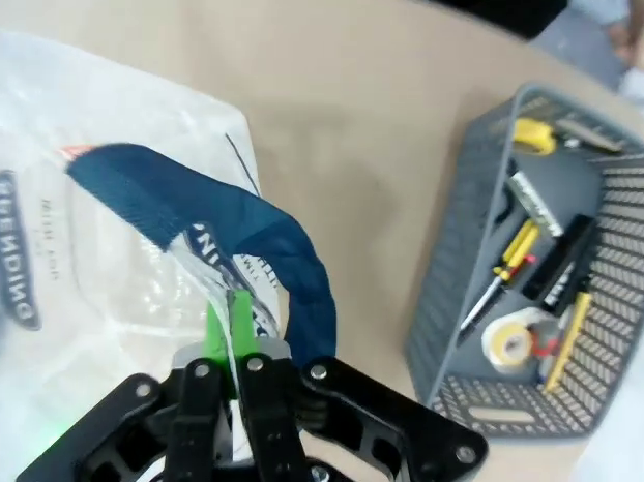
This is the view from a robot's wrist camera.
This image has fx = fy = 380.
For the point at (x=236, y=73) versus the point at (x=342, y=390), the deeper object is the point at (x=236, y=73).
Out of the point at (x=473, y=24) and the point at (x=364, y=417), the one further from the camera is the point at (x=473, y=24).
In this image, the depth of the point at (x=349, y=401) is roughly 9.0 centimeters.
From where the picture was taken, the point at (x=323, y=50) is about 27.5 centimeters away.
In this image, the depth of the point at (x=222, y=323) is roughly 11.8 centimeters.
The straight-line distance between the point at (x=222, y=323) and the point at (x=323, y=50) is 24.1 centimeters.
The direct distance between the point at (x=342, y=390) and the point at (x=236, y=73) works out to 25.9 centimeters.
